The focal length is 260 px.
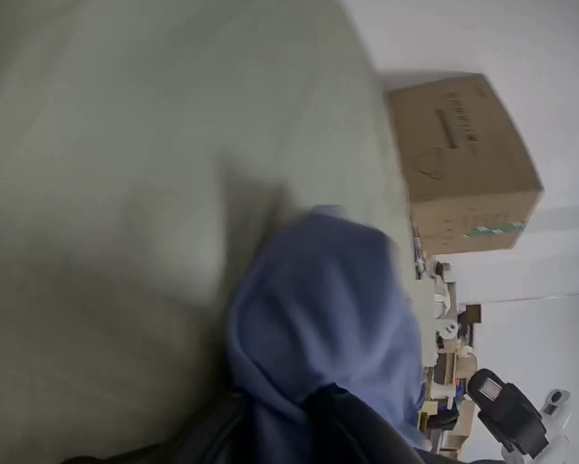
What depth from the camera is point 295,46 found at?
0.171 m

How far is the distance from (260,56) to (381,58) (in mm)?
1080

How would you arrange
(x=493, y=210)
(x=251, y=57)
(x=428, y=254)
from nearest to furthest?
(x=251, y=57)
(x=493, y=210)
(x=428, y=254)

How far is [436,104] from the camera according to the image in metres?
0.889

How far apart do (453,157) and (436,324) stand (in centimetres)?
57.6

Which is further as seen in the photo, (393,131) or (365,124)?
(393,131)

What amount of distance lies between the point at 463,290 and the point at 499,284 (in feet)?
1.392

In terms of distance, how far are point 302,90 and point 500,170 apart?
0.856 meters

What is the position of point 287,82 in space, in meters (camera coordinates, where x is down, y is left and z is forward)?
(-0.095, 0.001, 0.149)

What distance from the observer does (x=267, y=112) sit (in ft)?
0.413

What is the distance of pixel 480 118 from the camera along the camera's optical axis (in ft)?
2.509

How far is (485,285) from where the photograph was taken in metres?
2.217

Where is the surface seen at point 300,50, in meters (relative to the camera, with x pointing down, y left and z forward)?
(-0.147, -0.009, 0.179)

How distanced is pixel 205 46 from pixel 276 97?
5.4 cm

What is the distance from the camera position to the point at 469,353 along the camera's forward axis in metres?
1.714

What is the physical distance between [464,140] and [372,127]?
631 mm

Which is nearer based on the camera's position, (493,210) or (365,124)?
(365,124)

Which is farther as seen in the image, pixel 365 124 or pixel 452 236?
pixel 452 236

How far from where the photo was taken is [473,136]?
75.8 cm

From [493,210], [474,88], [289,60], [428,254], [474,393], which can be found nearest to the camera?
[289,60]

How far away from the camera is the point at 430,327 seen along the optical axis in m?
0.692

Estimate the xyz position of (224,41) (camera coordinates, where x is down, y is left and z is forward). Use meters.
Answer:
(-0.091, 0.030, 0.100)

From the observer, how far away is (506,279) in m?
2.088
